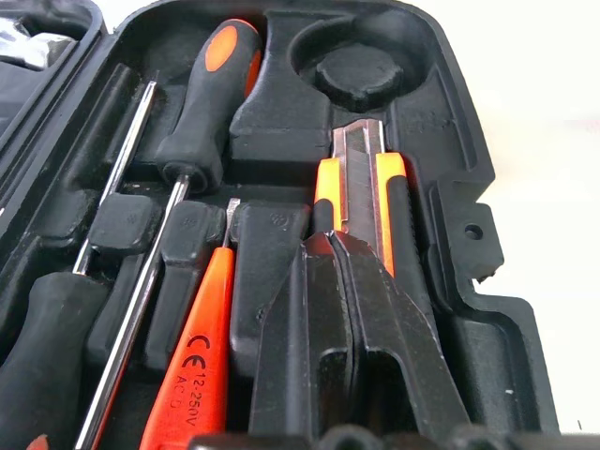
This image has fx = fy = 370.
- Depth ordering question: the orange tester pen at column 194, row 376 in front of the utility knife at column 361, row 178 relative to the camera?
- yes
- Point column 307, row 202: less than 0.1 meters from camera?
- no
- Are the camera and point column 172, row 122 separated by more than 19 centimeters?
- no
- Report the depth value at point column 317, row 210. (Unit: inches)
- Looks like 4.6 inches.
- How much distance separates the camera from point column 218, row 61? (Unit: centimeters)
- Its depth is about 15.3 centimeters.
